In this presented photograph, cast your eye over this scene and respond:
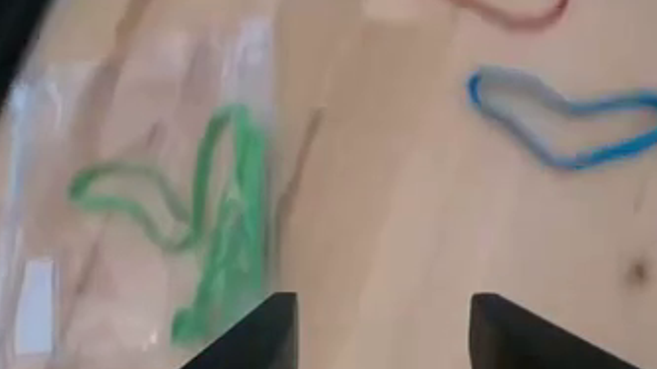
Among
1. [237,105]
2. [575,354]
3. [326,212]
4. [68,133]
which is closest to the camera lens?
[575,354]

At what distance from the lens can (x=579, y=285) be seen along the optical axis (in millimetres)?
225

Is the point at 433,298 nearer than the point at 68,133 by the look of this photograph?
Yes

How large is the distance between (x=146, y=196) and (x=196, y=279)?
0.167ft

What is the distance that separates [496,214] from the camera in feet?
0.797

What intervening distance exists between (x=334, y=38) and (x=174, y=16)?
3.53 inches

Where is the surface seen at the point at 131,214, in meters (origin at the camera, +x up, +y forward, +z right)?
(-0.014, 0.296, -0.092)

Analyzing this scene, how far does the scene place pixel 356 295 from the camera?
251 mm

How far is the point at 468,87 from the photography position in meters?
0.262

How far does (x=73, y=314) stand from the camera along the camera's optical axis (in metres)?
0.290

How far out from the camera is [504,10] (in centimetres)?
26.8

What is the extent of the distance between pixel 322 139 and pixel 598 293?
0.126 metres

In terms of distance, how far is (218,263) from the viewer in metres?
0.269

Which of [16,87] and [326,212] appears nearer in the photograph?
[326,212]

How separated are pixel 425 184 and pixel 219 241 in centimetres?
9.0

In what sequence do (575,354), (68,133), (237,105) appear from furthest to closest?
(68,133)
(237,105)
(575,354)

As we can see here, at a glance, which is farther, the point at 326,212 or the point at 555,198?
the point at 326,212

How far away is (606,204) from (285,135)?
5.28 inches

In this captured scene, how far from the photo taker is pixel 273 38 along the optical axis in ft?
0.990

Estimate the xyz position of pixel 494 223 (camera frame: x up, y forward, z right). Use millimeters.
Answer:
(-15, 242, 63)

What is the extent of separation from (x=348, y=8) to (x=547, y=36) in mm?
89

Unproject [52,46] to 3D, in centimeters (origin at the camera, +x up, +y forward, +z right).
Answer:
(7.5, 34.9, -15.0)

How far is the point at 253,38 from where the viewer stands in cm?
30.5
